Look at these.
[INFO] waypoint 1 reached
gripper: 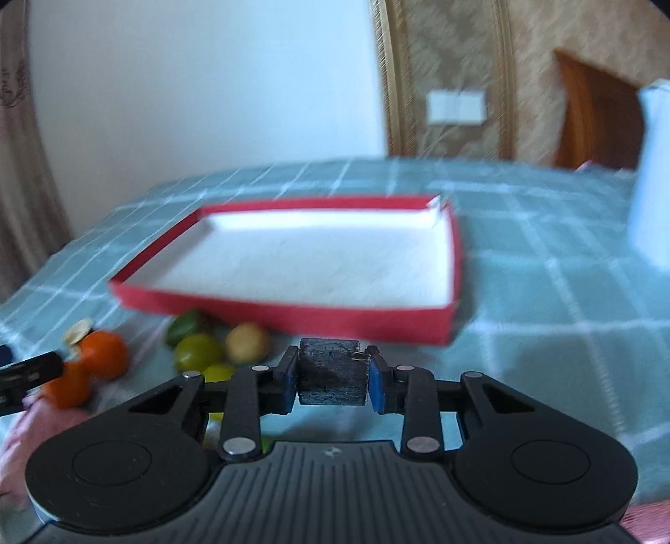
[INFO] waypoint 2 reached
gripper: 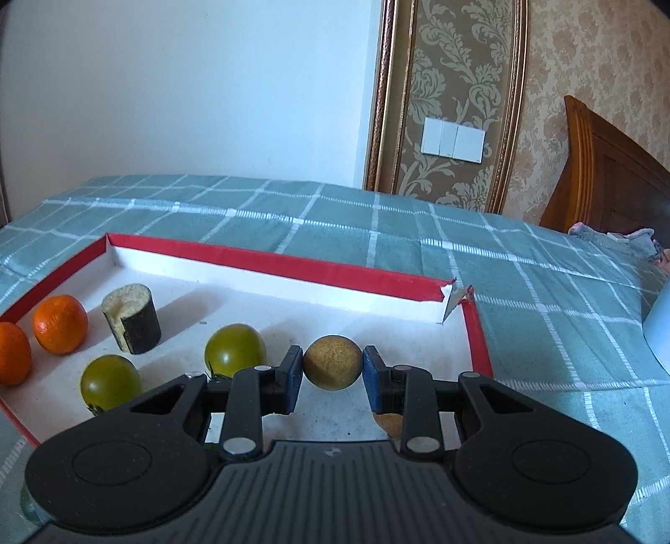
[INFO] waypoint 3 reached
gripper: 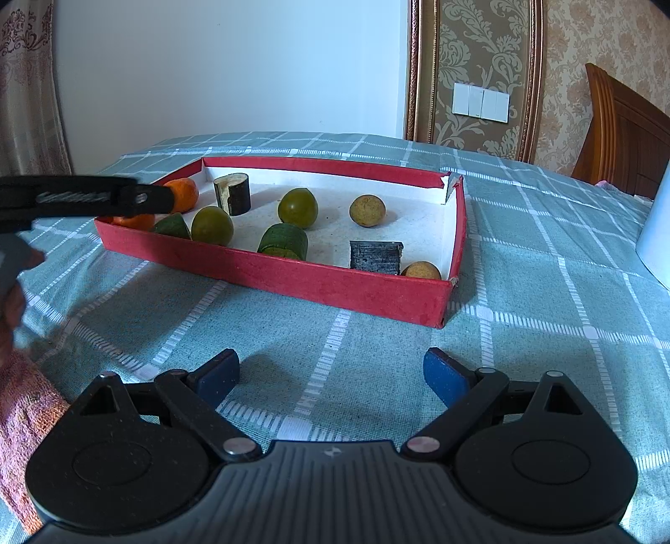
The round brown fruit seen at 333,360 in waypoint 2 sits 0.13m from the camera.
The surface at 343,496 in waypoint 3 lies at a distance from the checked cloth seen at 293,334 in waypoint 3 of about 0.13m.
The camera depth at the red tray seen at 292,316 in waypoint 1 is 0.21m.
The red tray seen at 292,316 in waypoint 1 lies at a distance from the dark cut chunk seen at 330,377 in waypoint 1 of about 0.09m.
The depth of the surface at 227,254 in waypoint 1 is 0.34m.
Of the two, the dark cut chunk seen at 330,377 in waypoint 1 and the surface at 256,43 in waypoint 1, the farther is the surface at 256,43 in waypoint 1.
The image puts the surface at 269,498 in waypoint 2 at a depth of 0.04m.
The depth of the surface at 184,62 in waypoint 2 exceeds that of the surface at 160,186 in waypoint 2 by 0.10m.
